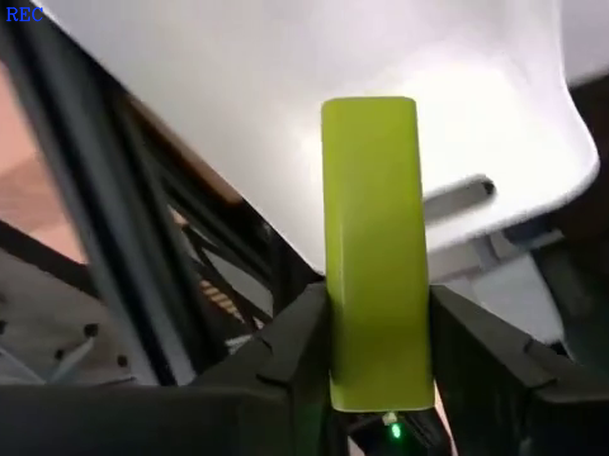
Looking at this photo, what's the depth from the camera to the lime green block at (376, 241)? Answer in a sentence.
I'd estimate 9.5 centimetres.
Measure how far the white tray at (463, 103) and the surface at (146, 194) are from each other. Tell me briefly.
roughly 18.2 centimetres
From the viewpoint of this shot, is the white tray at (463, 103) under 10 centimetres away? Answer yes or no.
No.
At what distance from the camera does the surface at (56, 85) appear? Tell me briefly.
Depth: 12.3 centimetres.
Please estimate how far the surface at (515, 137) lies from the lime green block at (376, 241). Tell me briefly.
14.4 centimetres
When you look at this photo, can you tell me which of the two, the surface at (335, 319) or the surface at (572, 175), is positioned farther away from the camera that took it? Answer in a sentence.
The surface at (572, 175) is the more distant one.
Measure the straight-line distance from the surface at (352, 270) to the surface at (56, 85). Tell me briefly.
Around 10.1 centimetres, point to point.
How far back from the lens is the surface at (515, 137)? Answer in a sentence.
It's about 19.8 centimetres away.
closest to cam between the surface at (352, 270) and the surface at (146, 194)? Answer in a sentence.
It looks like the surface at (352, 270) is nearer.
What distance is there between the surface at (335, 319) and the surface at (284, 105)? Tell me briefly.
About 15.7 centimetres apart.
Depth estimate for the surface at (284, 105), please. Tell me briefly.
Roughly 22.4 centimetres.
